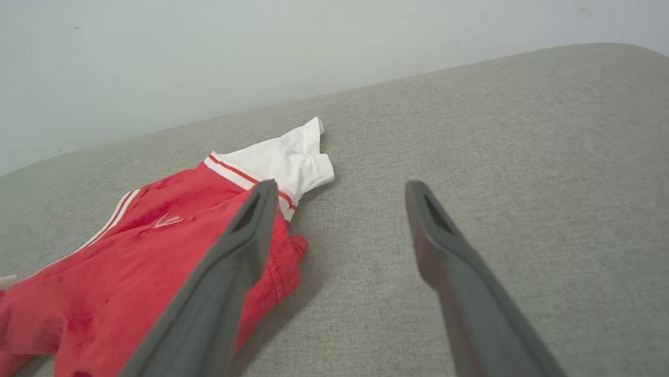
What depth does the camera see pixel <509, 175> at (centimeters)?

24.4 cm.

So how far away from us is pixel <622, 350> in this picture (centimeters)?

15.6 cm.

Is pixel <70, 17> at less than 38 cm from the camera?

No.

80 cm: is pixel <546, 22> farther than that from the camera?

No.

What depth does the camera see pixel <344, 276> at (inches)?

8.6 in.

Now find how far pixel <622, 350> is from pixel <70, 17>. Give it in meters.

0.813 m.

